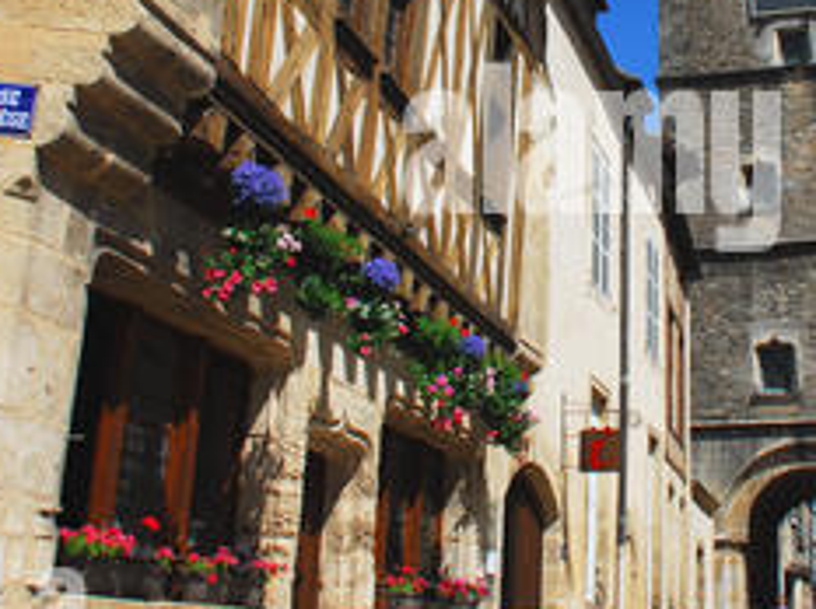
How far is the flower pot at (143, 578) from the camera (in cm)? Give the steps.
Opposite edges: (119, 580), (169, 580)
Actual span ≈ 15.9 cm
Apparent span = 169 - 119 = 50 px
Focal length ≈ 1210 px
Distance = focal length · actual span / apparent span = 1210 · 15.9 / 50 = 384.8 cm
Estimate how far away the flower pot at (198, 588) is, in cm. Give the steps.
Opposite edges: (172, 586), (223, 593)
Actual span ≈ 17.4 cm
Apparent span = √((223 - 172)² + (593 - 586)²) = 51 px
Distance = focal length · actual span / apparent span = 1210 · 17.4 / 51 = 412.8 cm
